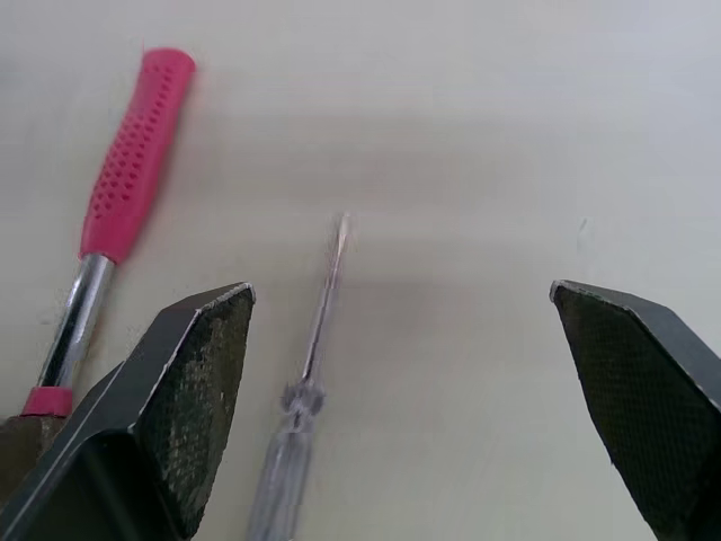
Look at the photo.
Between the spot at pixel [278, 448] and the spot at pixel [596, 351], the one that lies farther from the camera is the spot at pixel [278, 448].
Of the spot at pixel [644, 331] and the spot at pixel [92, 238], the more remote from the camera is the spot at pixel [92, 238].
Judging by eye, the spot at pixel [660, 324] is 6.9 cm from the camera.
The spot at pixel [172, 320] is at a depth of 7.0 cm.
As the crow flies, the spot at pixel [644, 331] to the spot at pixel [8, 448] is 16.0 cm.
The distance between the lens and the spot at pixel [8, 448] is 12.3 cm.
The spot at pixel [596, 351] and the spot at pixel [172, 320] are 7.6 cm apart.
